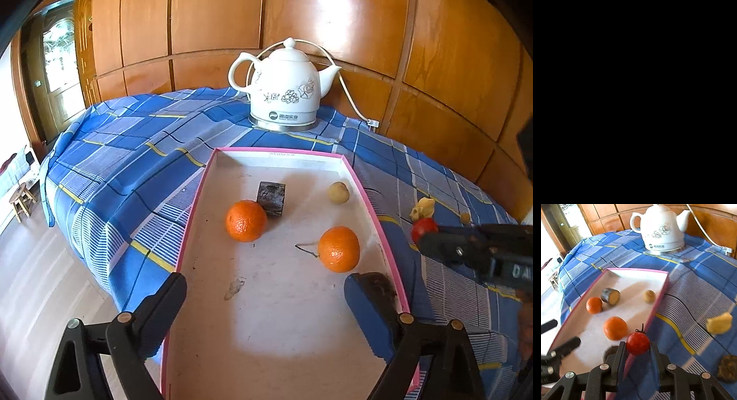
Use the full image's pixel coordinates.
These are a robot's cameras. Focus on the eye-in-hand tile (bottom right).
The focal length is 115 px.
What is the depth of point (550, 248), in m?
1.644
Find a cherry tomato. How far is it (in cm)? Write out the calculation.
Pixel: (637, 344)
Endpoints: (628, 351), (646, 335)
Size in the image = √((646 − 628)² + (351 − 335)²) = 24 px
Real size ≈ 2.5 cm
Depth = focal length × real size / size in the image = 115 × 2.5 / 24 = 12.0 cm
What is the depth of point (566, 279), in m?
0.453
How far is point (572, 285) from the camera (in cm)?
37.8
